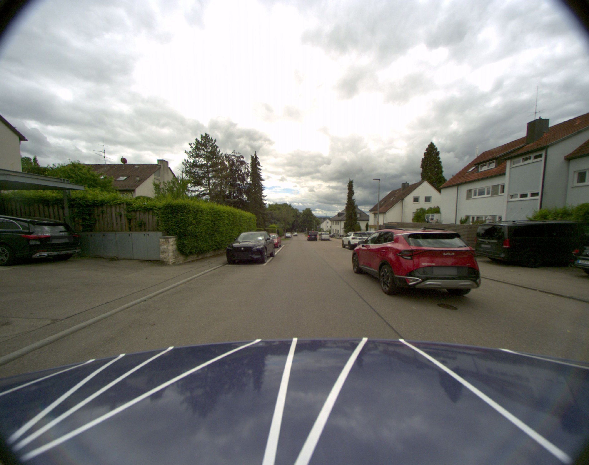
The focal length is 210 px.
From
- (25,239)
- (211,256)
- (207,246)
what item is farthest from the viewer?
(211,256)

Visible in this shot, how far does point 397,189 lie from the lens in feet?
147

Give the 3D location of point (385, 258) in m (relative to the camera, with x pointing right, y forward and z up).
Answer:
(2.20, 5.08, -0.58)

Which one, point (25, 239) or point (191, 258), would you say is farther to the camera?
point (191, 258)

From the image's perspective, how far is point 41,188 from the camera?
291 inches

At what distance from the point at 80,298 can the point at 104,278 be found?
2276mm

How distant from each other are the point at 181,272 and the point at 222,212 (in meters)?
5.89

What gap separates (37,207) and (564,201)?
96.6 feet

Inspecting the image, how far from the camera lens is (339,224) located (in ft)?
229

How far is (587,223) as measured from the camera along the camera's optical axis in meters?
10.0

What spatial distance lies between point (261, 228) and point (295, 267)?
2966cm

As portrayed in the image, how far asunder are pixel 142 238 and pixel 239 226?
827 cm

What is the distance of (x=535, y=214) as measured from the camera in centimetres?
1395

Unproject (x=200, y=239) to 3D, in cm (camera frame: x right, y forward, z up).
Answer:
(-497, 1081, -24)

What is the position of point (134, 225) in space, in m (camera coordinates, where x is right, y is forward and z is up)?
(-7.67, 9.83, 0.47)

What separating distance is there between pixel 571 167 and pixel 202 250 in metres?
23.4

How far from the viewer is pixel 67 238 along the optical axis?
7793mm

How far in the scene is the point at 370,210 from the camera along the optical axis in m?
49.2

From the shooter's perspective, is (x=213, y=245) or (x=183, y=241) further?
(x=213, y=245)

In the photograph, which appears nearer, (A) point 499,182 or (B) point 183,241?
(B) point 183,241

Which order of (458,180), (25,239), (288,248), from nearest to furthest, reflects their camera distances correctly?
(25,239), (288,248), (458,180)

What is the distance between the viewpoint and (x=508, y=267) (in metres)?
3.08

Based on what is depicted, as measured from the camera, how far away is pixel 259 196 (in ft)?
138
